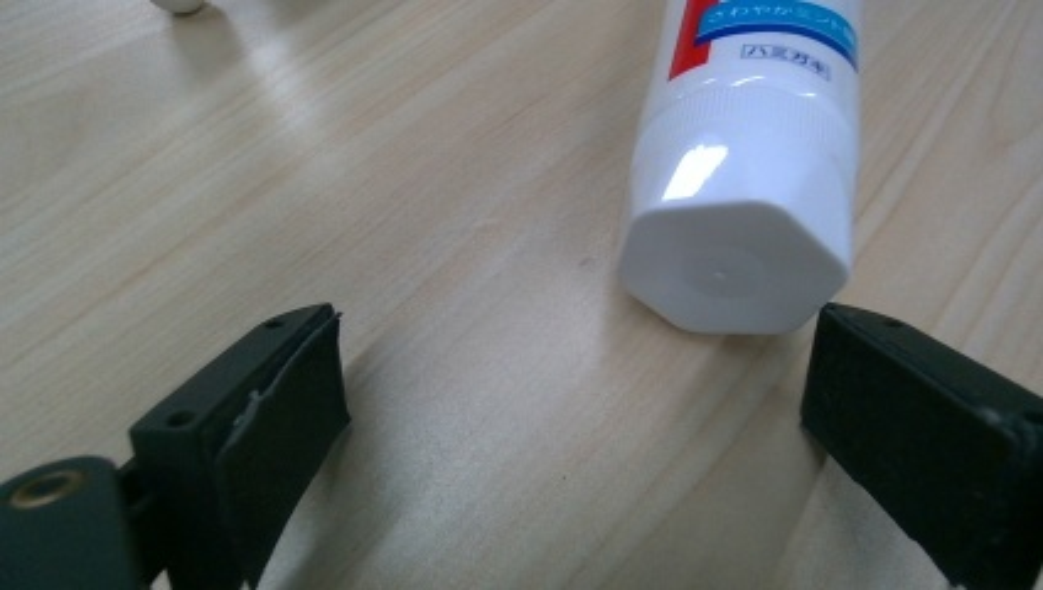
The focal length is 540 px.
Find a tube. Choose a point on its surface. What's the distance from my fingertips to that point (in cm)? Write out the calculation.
Where the fingertips would meet: at (567, 330), depth ≈ 11.4 cm
Tube: at (744, 170), depth ≈ 7.8 cm
Ahead = object depth - fingertip depth = 7.8 - 11.4 = -3.6 cm
Right of the fingertips ≈ 2.3 cm
Down from the fingertips ≈ -2.6 cm
Total distance = sqrt(ahead^2 + right^2 + down^2) = sqrt((-3.6)^2 + 2.3^2 + (-2.6)^2) = 5.0 cm
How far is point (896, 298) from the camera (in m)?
0.113
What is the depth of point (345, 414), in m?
0.099
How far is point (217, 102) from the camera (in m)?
0.138
